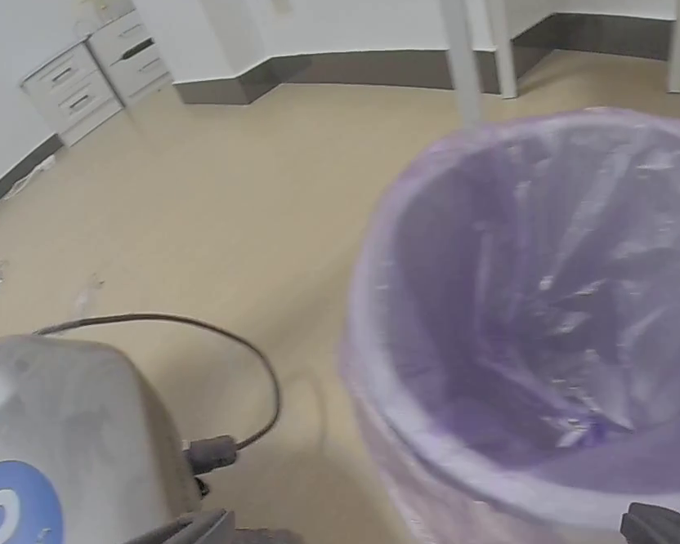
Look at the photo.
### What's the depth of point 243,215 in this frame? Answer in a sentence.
The estimated depth of point 243,215 from the camera is 79.8 cm.

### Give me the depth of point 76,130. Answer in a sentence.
Point 76,130 sits 216.0 cm from the camera.

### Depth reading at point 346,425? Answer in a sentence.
The camera's distance to point 346,425 comes out to 41.2 cm.

